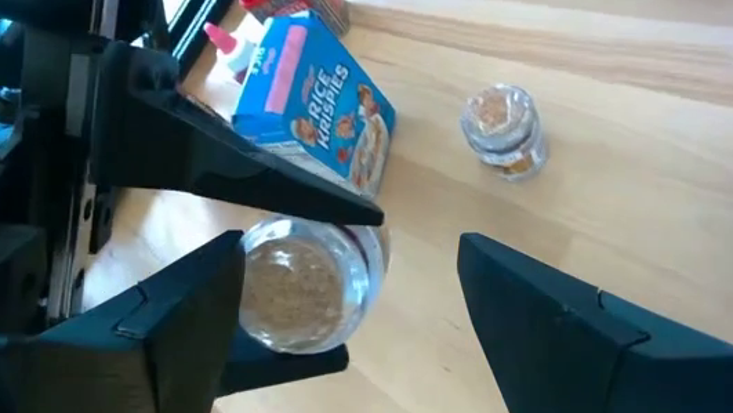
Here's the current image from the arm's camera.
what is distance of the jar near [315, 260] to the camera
111 mm
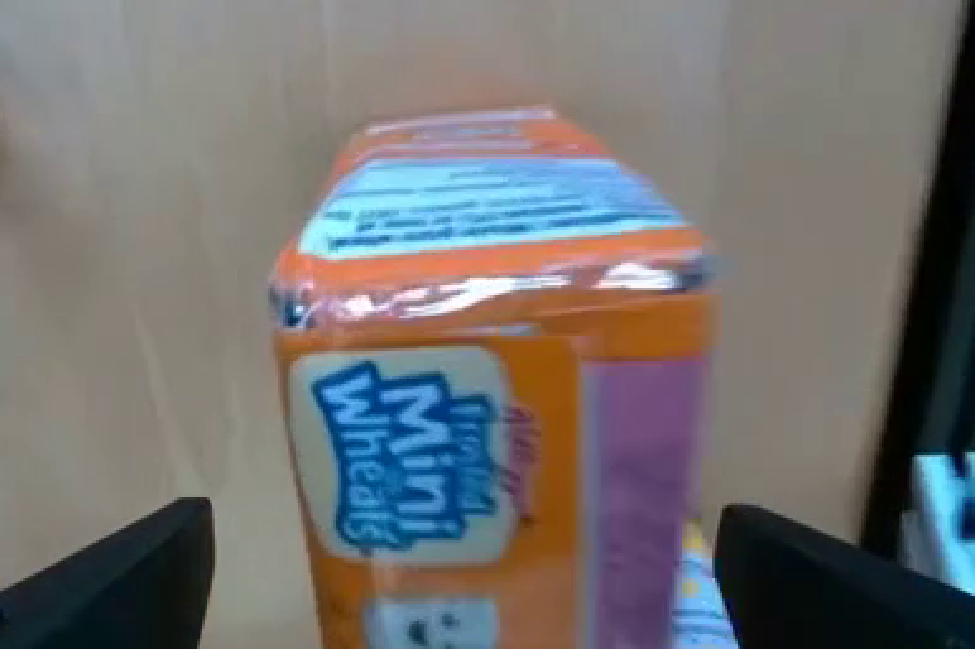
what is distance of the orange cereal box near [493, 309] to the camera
71 mm
